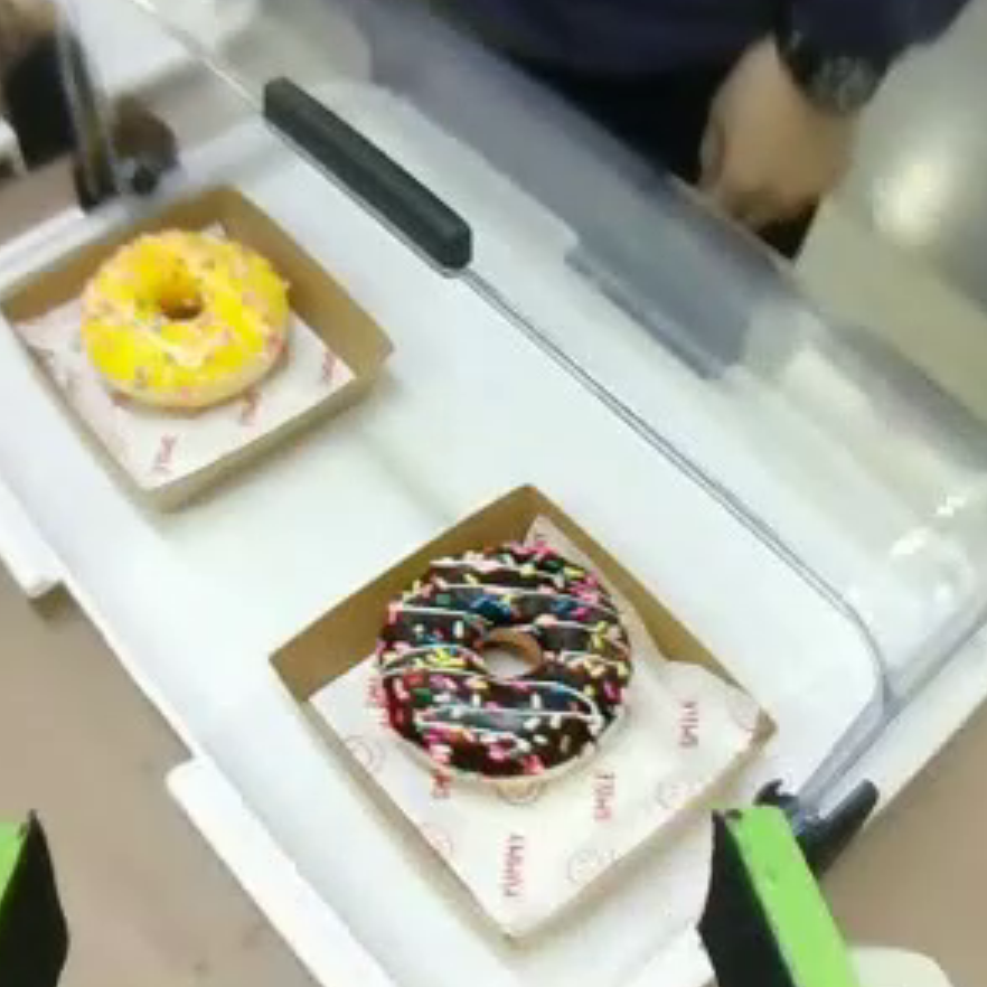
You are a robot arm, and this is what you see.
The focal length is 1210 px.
[request] Is the yellow donut seen at (182, 313) narrow enough to fit in the gripper, which opens to 20cm?
[reply] Yes.
[request] Someone wants to drag the cardboard holder seen at (317, 297) to the sprinkled chocolate donut seen at (518, 599). Do they drag it right or left in the picture?
[reply] right
[request] What camera-frame translation would place the white tray seen at (199, 592) exactly where the cardboard holder seen at (317, 297) is (left/right, up/down, forward/back)? Answer in centimeters. Count left and down and forward as positive.
[reply] -4.0, -12.8, 6.7
[request] right or left: where does the sprinkled chocolate donut seen at (518, 599) have to go to get to the yellow donut seen at (182, 313)?
[reply] left
[request] Looking at the frame, which way is the yellow donut seen at (182, 313) from the sprinkled chocolate donut seen at (518, 599), up or down?
[reply] up
